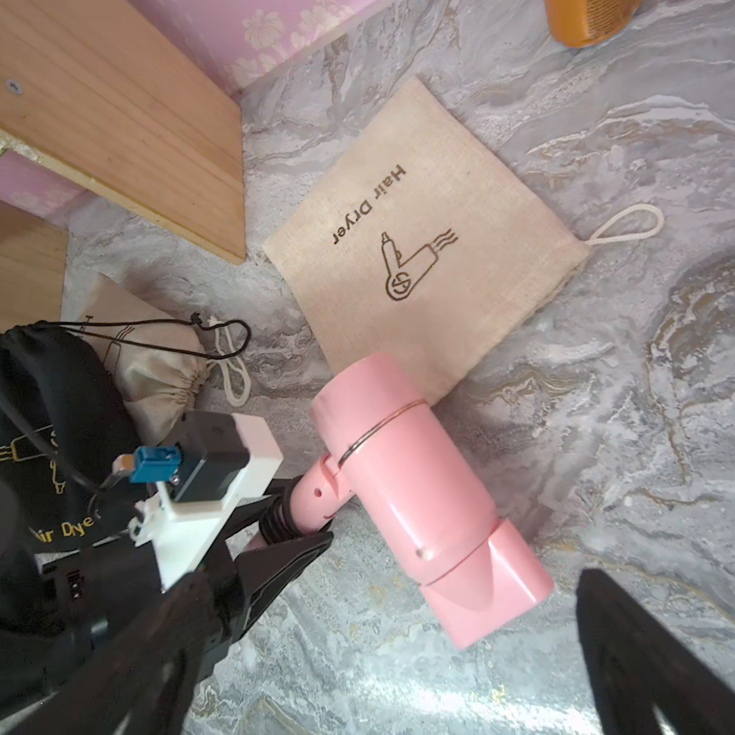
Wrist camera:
Query: How wide is the beige pouch at pixel (420, 253) from the gripper's point of view?
[A] 10 centimetres [B] 21 centimetres
Result: B
Query: Tell me how far it is between the beige pouch at pixel (420, 253) and the black pouch at pixel (37, 361).
[A] 35 centimetres [B] 60 centimetres
Result: A
